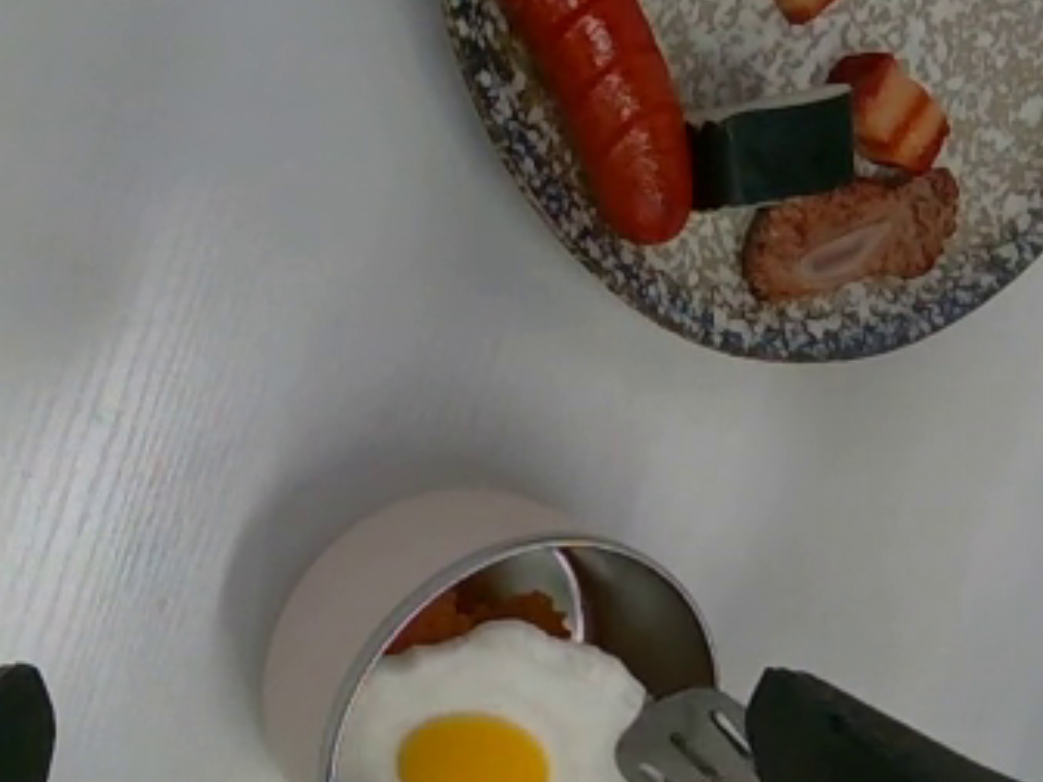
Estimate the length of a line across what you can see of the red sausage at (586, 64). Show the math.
True size ≈ 2.8 cm
Edge pixels: (547, 84), (650, 32)
Apparent size = √((650 − 547)² + (84 − 32)²) = 115 px
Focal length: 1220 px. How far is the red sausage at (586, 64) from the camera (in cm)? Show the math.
Distance = focal length × true size / apparent size = 1220 × 2.8 / 115 = 29.7 cm
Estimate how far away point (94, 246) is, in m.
0.292
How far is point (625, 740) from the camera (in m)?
0.325
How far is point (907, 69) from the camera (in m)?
0.364
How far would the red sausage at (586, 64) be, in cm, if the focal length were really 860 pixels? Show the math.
Distance = focal length × true size / apparent size = 860 × 2.8 / 115 = 20.9 cm
